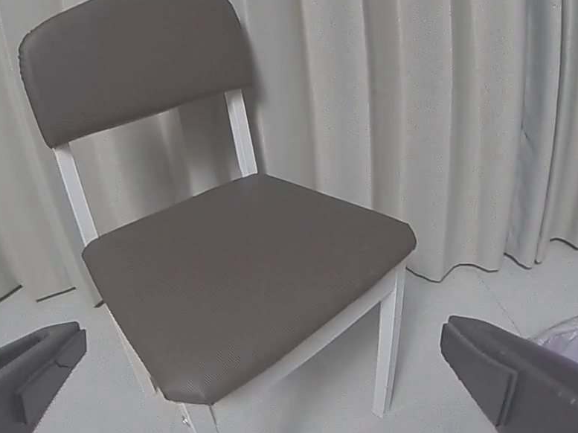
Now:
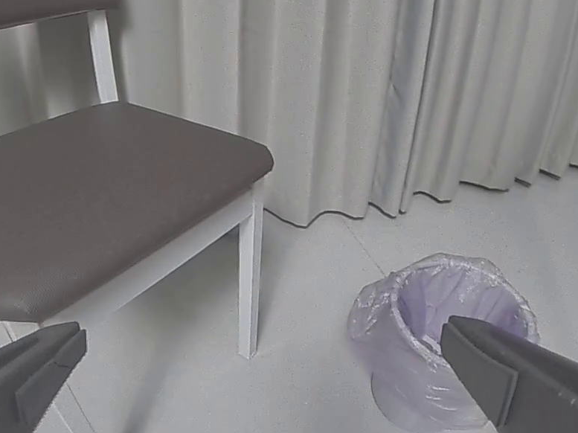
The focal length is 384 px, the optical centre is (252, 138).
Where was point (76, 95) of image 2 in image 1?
[216, 164]
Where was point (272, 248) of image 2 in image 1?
[408, 306]
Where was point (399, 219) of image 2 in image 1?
[534, 269]
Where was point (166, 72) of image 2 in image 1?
[299, 138]
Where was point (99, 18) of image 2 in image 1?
[236, 96]
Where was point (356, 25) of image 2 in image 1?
[483, 75]
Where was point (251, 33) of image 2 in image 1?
[379, 95]
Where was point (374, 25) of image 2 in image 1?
[501, 74]
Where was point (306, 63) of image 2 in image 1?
[436, 120]
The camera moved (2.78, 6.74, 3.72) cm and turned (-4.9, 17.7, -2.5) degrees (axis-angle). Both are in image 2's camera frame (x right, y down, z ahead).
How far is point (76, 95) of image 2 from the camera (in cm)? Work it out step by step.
Match in image 1: (216, 164)
Lens distortion: too large to triangulate
Estimated depth ≈ 75.1 cm
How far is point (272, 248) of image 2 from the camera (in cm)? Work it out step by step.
Match in image 1: (408, 306)
Lens distortion: too large to triangulate
Estimated depth ≈ 98.4 cm
